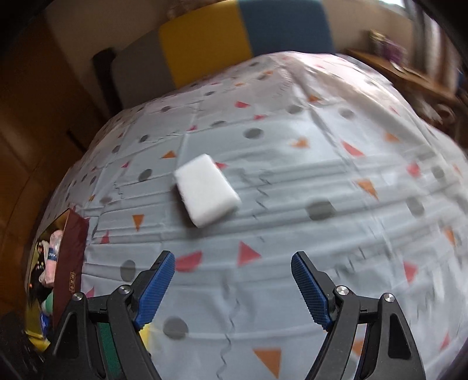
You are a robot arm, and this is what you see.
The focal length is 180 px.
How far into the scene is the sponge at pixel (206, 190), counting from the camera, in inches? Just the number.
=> 8
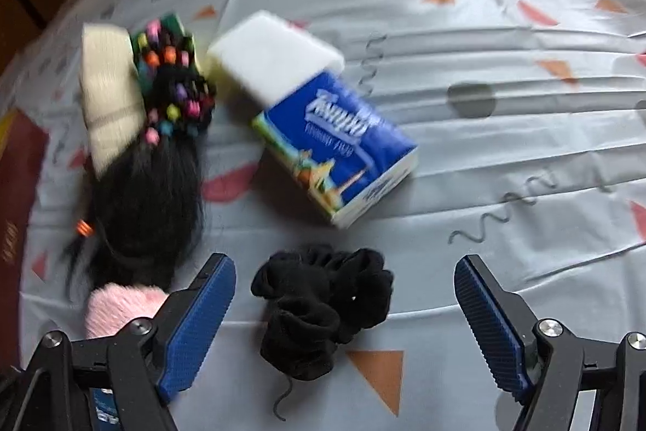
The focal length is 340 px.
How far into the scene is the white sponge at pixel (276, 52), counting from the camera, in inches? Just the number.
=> 8
